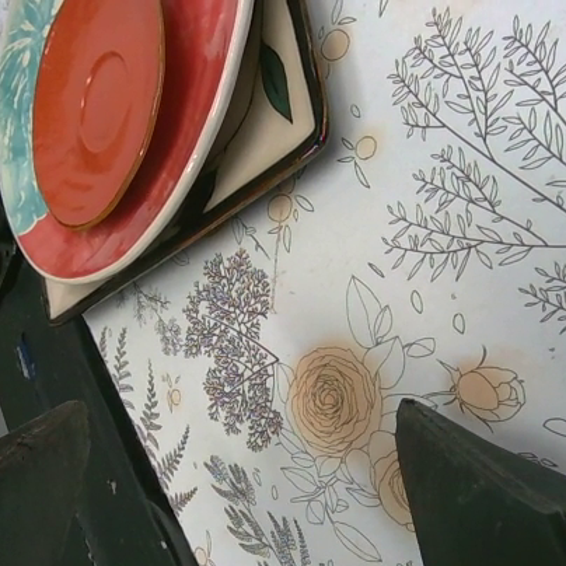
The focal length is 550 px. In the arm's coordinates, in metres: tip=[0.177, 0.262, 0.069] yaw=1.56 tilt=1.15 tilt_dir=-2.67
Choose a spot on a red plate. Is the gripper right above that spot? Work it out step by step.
Red plate: pixel (98, 87)
Going straight down, the gripper lands at: (360, 407)
Offset right in the image ≈ -0.120 m
Offset up in the image ≈ 0.147 m
Image right, in the arm's axes = (cos(yaw), sin(yaw)) = (cos(1.56), sin(1.56)) = (0.011, 1.000)
Image up, in the arm's axes = (-sin(yaw), cos(yaw)) = (-1.000, 0.011)
Move = offset right × image right + offset up × image up = -0.120 × (0.011, 1.000) + 0.147 × (-1.000, 0.011) = (-0.148, -0.118) m
Goal = tip + move = (0.177, 0.262) + (-0.148, -0.118) = (0.029, 0.144) m
Distance to move = √((-0.148)² + (-0.118)²) = 0.189 m
Lined up (within 0.02 m)? 0.189 ≥ 0.02, so no
